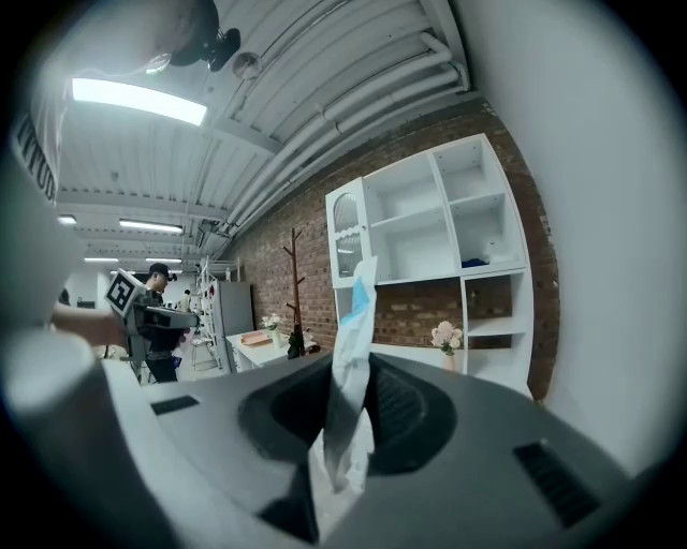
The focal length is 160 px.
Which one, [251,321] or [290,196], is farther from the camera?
[251,321]

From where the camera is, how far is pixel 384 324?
3.767 ft

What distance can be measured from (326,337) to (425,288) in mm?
1007

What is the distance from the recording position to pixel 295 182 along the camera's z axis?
1802 millimetres

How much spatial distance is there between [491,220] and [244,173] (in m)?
2.75

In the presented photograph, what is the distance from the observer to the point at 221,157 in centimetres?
143.8

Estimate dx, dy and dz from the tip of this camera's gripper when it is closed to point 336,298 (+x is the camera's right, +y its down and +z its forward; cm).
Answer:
(-6.8, 10.3, 90.9)

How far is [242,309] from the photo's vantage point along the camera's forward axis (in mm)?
2316

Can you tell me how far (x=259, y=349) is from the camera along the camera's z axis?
137.8 cm

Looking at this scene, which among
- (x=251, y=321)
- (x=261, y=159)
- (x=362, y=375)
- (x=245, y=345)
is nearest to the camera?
(x=362, y=375)

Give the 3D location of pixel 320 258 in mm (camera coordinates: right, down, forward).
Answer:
(-272, -147, 1556)

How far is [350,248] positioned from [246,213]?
2.18 m

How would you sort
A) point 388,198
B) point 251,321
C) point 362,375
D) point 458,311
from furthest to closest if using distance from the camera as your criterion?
1. point 251,321
2. point 388,198
3. point 458,311
4. point 362,375

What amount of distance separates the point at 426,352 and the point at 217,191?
11.127 ft

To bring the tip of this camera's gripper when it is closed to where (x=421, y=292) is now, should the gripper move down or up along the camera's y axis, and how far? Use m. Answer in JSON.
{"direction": "down", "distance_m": 0.065}

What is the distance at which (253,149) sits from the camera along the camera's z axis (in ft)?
4.28

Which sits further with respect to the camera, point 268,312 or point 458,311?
point 268,312

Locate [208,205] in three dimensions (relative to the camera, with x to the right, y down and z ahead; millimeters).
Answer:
(-2607, -1286, 2348)

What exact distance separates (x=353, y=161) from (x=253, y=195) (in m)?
1.61

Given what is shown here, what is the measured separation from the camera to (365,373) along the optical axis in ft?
0.28

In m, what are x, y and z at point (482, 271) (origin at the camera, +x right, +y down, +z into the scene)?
(0.550, -0.009, 0.558)

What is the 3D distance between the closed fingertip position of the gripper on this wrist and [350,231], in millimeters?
887

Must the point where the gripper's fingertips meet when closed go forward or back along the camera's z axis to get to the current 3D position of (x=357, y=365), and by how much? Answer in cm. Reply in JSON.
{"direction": "back", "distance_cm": 2.1}

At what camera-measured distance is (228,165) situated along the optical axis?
63.42 inches

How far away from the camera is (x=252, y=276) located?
256.7 cm

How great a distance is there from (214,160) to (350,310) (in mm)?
2425

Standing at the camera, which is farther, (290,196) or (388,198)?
(290,196)
